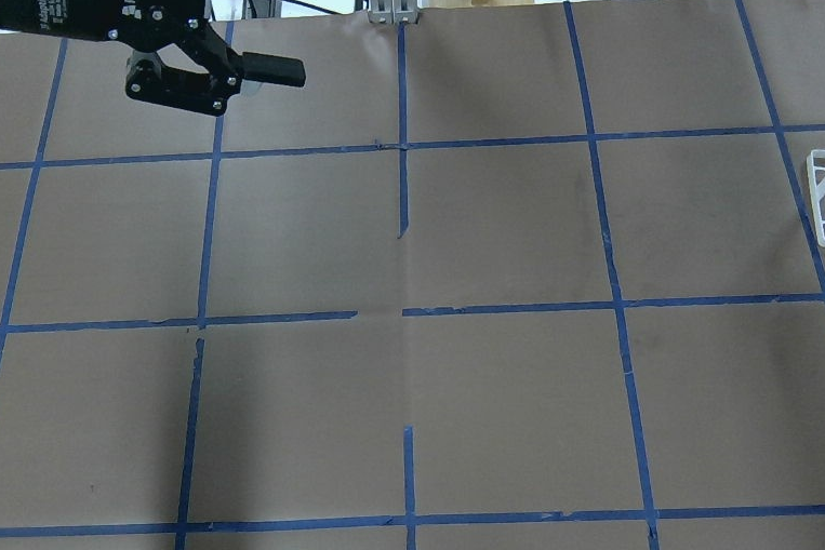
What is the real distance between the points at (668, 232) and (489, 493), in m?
0.386
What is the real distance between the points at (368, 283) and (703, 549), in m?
0.461
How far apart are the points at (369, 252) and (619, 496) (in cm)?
39.7
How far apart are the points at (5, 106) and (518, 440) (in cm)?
82.7
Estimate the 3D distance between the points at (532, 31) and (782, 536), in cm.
71.0
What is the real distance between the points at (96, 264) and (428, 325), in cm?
42.2
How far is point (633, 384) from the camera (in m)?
0.832
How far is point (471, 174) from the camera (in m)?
0.952
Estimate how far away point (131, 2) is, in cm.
40.5
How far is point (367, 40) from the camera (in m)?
1.055
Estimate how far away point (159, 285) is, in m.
0.915
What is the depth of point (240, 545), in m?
0.782
